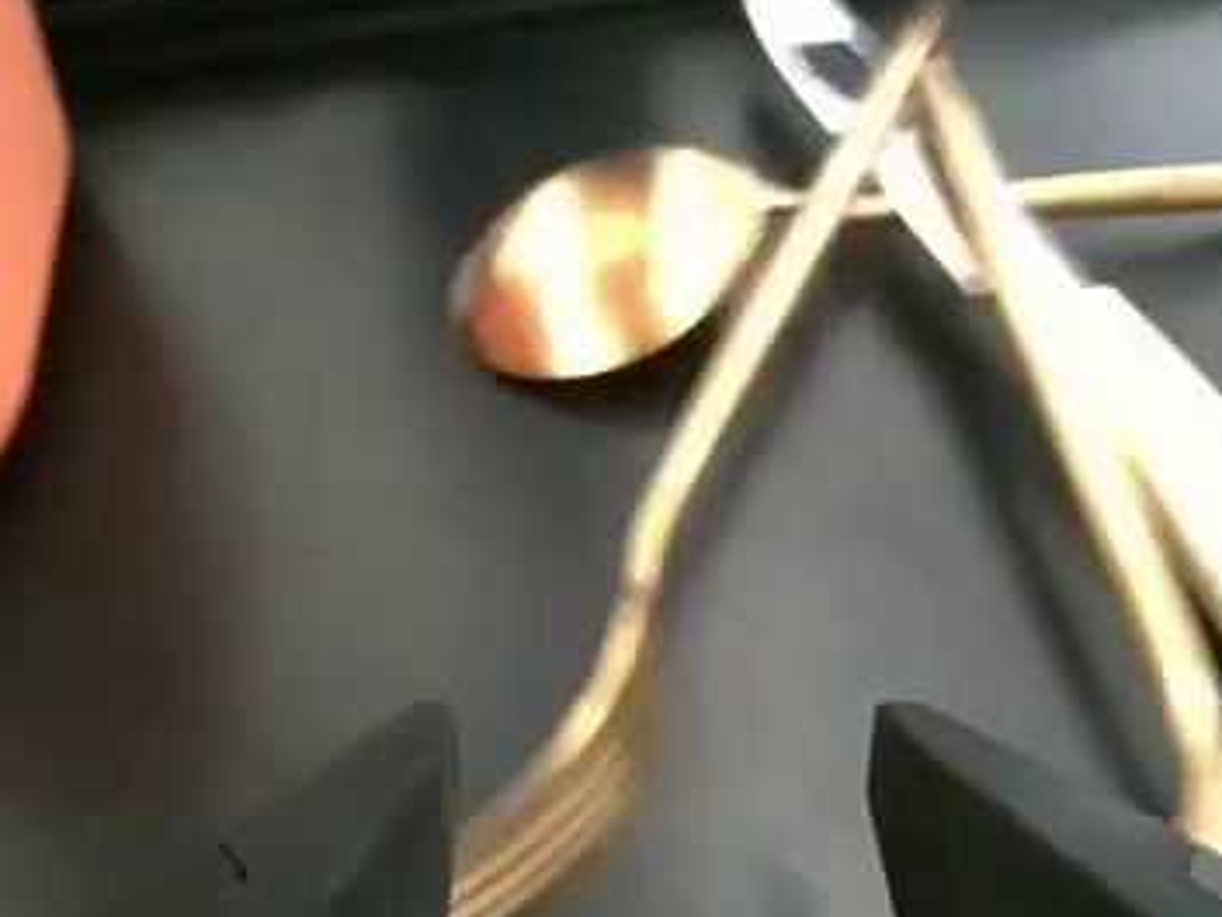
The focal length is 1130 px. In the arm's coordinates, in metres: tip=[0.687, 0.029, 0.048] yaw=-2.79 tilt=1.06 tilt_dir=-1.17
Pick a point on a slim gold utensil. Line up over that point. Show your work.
Slim gold utensil: at (557, 811)
Where the gripper would land: (677, 858)
Error right in the image ≈ -0.014 m
Error up in the image ≈ 0.005 m
Image right, in the arm's axes = (cos(yaw), sin(yaw)) = (cos(-2.79), sin(-2.79)) = (-0.939, -0.344)
Image up, in the arm's axes = (-sin(yaw), cos(yaw)) = (0.344, -0.939)
Move = error right × image right + error up × image up = -0.014 × (-0.939, -0.344) + 0.005 × (0.344, -0.939) = (0.015, 0.000) m
Target = tip + move = (0.687, 0.029) + (0.015, 0.000) = (0.702, 0.029) m
Length of the move = √(0.015² + 0.000²) = 0.015 m
Lined up to begin with (within 0.02 m)? 0.015 < 0.02, so yes
